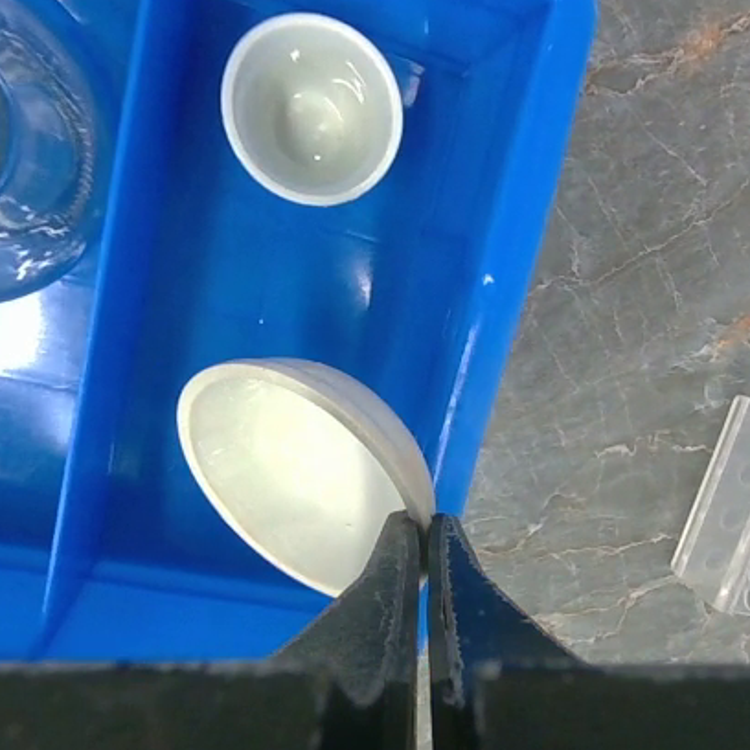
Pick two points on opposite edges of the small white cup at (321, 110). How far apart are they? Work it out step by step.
Physical size ≈ 4.4 cm
Opposite edges: (221, 110), (401, 110)
Size in the image = 401 − 221 = 180 px
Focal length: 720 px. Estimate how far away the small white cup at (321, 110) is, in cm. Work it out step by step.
Depth = focal length × physical size ÷ size in the image = 720 × 4.4 ÷ 180 = 17.6 cm
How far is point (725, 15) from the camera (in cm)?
23.6
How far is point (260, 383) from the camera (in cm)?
14.8
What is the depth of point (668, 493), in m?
0.280
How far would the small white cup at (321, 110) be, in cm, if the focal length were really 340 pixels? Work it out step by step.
Depth = focal length × physical size ÷ size in the image = 340 × 4.4 ÷ 180 = 8.3 cm
